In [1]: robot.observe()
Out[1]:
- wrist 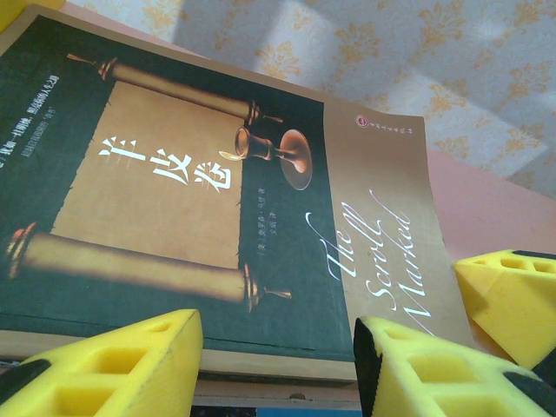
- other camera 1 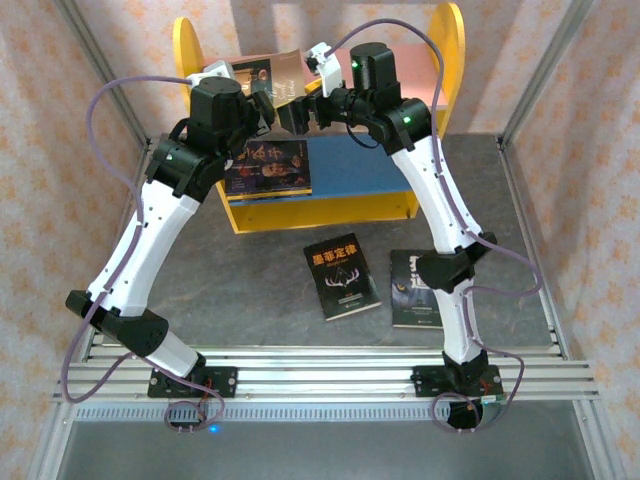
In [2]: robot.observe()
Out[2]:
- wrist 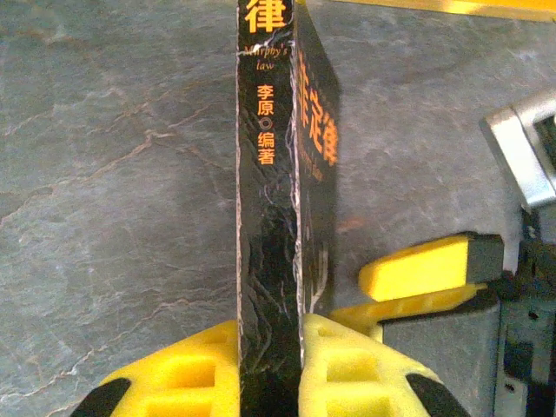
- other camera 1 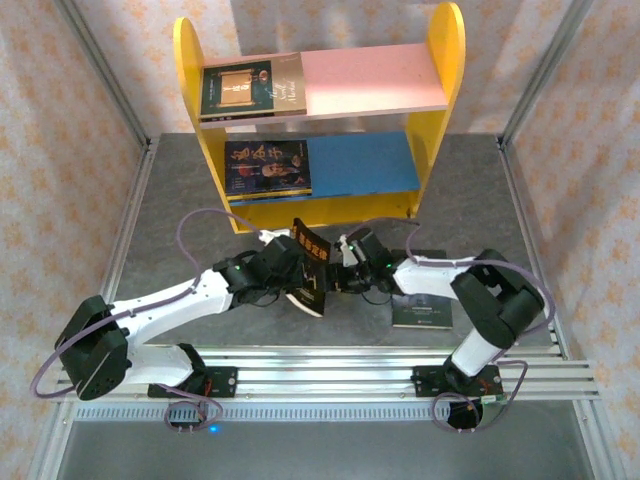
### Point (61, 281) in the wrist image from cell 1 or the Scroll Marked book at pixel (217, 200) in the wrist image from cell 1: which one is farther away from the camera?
The Scroll Marked book at pixel (217, 200) in the wrist image from cell 1 is the farther one.

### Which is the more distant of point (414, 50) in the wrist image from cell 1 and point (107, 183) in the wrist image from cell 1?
Point (414, 50) in the wrist image from cell 1 is farther.

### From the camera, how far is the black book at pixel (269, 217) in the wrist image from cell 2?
Somewhere near 6.6 cm.

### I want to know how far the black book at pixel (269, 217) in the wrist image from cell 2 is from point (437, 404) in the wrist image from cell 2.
Just about 4.2 cm.

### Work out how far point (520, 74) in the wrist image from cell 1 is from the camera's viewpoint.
41.2 cm.

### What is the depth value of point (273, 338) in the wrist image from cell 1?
Approximately 11.1 cm.

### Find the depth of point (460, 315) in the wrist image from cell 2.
The depth is 10.6 cm.

